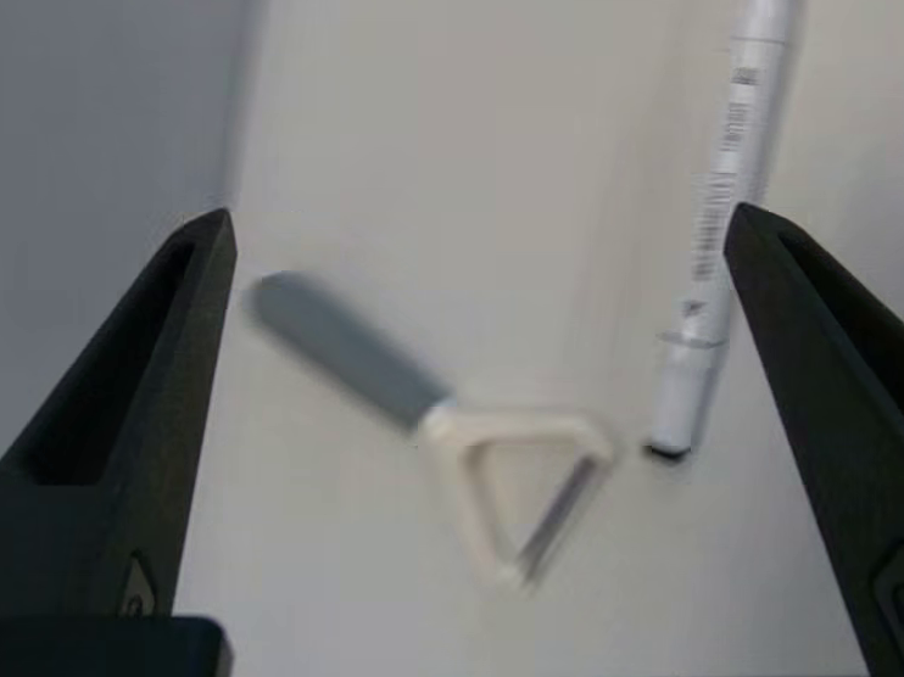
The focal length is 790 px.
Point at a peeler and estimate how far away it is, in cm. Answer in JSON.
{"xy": [301, 311], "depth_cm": 29.1}
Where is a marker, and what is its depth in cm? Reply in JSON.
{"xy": [735, 179], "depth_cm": 21.9}
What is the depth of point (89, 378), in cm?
8.5
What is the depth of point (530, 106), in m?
0.252
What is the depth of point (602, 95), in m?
0.238
